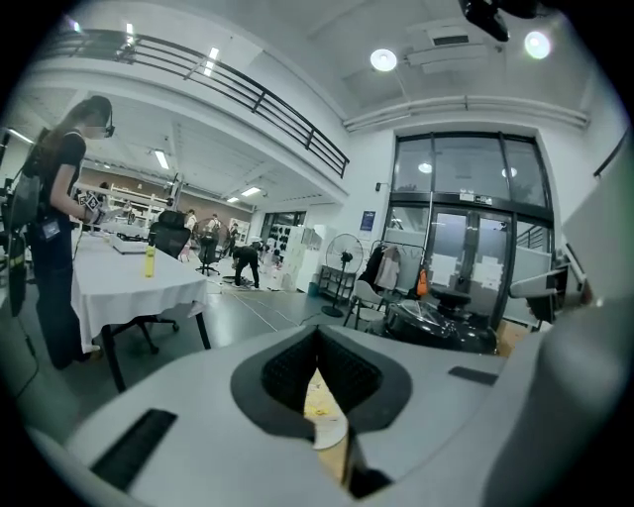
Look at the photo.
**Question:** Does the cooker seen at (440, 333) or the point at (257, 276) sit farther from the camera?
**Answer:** the point at (257, 276)

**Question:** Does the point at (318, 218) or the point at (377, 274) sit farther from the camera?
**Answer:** the point at (318, 218)

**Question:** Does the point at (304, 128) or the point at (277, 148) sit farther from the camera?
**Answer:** the point at (304, 128)

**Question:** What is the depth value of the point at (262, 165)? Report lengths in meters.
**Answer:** 2.9 m

